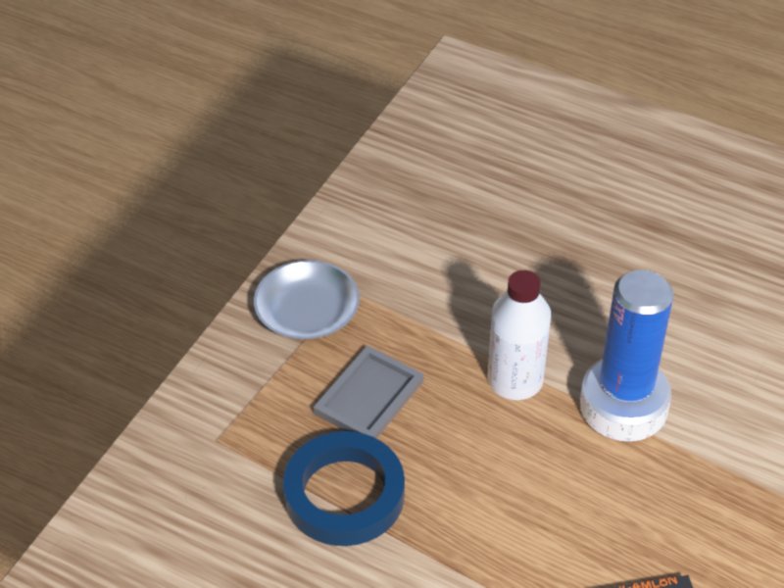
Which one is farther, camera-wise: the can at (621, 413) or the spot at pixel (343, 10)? the spot at pixel (343, 10)
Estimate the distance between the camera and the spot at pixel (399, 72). It's roughly 3.15 meters from the lens.
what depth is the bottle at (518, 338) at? 1.38 meters or so.
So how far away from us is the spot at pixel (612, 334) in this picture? Somewhere near 1.35 meters.
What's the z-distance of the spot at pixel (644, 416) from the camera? That's 1.39 meters.
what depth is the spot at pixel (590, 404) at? 1.41 meters, roughly.
